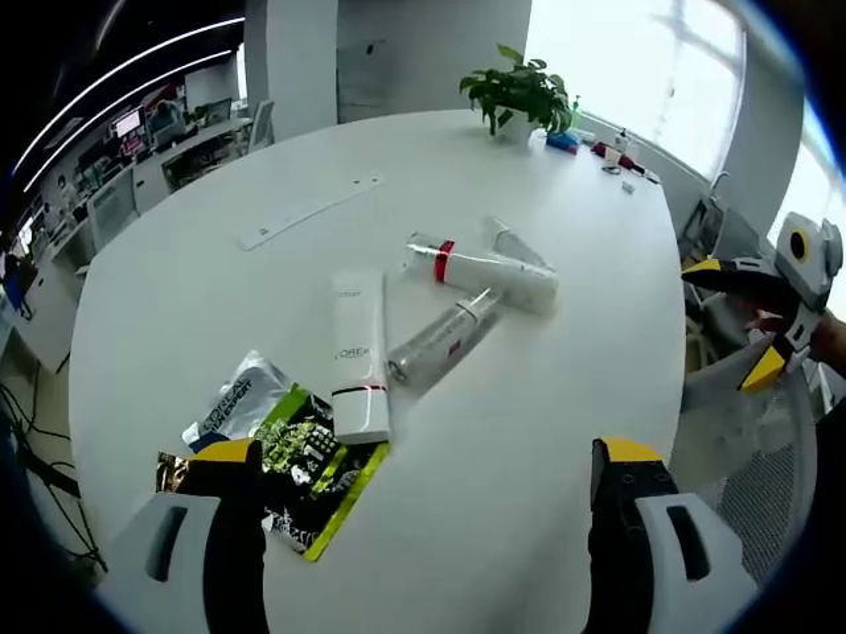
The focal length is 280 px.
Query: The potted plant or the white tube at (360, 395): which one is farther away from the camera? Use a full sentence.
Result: Between the potted plant and the white tube at (360, 395), the one lying at greater depth is the potted plant.
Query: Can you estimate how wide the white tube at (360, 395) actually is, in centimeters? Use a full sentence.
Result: Width-wise, the white tube at (360, 395) comes in at 4.0 centimeters.
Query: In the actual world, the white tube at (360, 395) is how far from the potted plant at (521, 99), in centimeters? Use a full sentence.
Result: From the white tube at (360, 395) to the potted plant at (521, 99) it is 90.3 centimeters.
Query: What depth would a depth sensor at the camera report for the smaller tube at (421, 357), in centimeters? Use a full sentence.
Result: The z-distance from the camera to the smaller tube at (421, 357) is 21.9 centimeters.
